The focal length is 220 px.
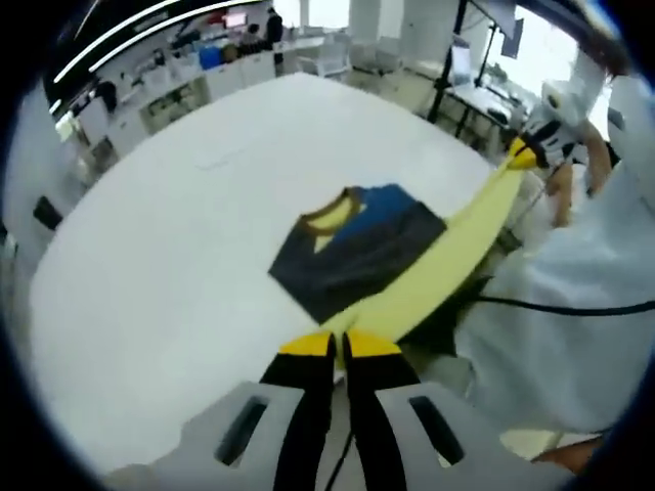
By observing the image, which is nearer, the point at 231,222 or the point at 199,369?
the point at 199,369

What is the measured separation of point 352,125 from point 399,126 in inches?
6.53

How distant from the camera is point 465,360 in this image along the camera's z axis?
173 mm

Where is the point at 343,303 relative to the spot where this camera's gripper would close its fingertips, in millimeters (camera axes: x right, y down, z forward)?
(13, 50, 211)

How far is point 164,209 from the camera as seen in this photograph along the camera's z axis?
1.421 feet

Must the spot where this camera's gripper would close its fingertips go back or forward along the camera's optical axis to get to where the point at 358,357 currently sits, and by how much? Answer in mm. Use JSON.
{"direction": "back", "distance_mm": 37}

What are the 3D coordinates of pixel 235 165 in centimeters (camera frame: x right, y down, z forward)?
(-27.0, -20.0, 51.6)

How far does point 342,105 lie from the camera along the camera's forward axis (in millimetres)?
719

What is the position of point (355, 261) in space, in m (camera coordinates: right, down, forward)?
(0.033, 0.037, 0.378)

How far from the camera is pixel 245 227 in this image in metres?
0.410

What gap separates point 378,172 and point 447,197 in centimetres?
18.3

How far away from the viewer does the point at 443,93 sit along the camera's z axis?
72.2 cm

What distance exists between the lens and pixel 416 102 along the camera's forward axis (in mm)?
2535

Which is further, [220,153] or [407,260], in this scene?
[220,153]

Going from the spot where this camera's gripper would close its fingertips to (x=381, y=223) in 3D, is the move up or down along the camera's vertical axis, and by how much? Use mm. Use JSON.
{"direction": "up", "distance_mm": 83}

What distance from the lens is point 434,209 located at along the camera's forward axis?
0.453m

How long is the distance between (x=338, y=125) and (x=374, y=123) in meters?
0.124

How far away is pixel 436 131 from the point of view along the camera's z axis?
655 mm

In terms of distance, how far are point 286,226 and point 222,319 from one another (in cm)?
21.1

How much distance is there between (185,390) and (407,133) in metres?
0.870

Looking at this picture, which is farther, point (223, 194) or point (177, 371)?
point (223, 194)

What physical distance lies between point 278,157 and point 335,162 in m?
0.151

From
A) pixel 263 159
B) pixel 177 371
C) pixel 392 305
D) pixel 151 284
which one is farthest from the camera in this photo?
pixel 263 159

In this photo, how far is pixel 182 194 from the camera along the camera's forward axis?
459 millimetres

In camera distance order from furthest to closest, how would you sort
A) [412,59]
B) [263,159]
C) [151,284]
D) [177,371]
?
[412,59] → [263,159] → [151,284] → [177,371]

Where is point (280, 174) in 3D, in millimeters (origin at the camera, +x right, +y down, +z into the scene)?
(-134, -157, 494)

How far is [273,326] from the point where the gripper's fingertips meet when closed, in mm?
229
